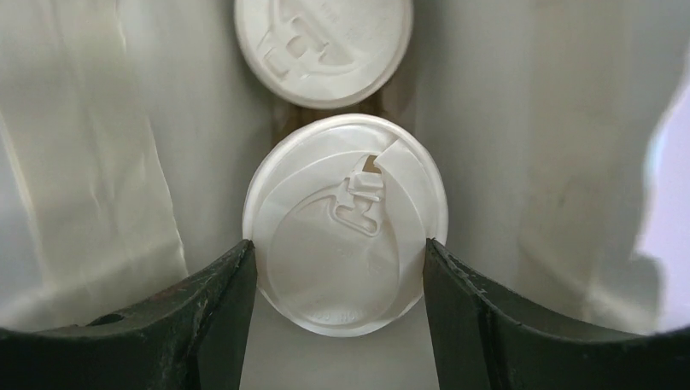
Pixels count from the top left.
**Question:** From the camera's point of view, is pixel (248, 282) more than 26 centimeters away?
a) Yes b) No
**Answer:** b

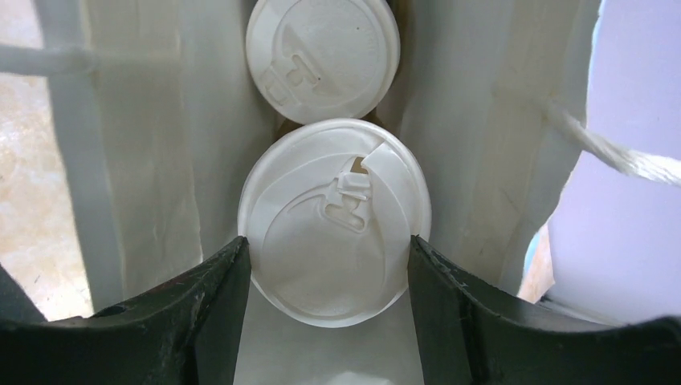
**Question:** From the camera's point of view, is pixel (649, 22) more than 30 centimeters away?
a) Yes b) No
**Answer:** a

